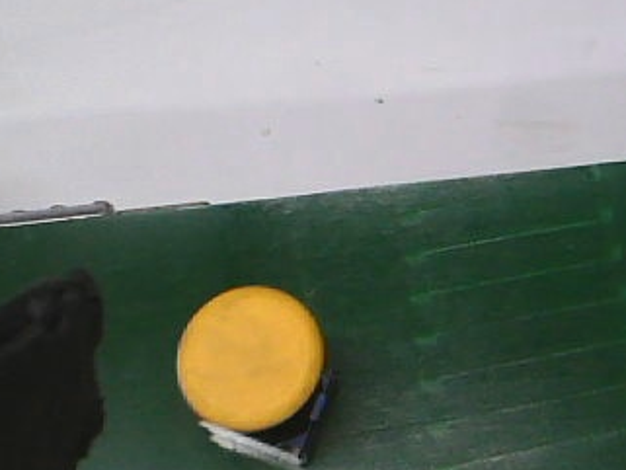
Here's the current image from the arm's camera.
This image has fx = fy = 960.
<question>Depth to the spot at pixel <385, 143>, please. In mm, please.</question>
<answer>approx. 440 millimeters</answer>
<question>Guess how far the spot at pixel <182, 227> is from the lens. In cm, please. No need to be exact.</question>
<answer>approx. 36 centimeters</answer>
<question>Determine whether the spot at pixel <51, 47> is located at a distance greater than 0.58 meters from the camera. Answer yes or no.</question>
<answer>no</answer>
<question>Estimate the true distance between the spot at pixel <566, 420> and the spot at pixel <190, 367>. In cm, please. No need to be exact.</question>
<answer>approx. 14 centimeters</answer>
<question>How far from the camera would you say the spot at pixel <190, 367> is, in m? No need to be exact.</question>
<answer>approx. 0.26 meters</answer>
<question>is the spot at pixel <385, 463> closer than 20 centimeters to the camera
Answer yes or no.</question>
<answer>no</answer>
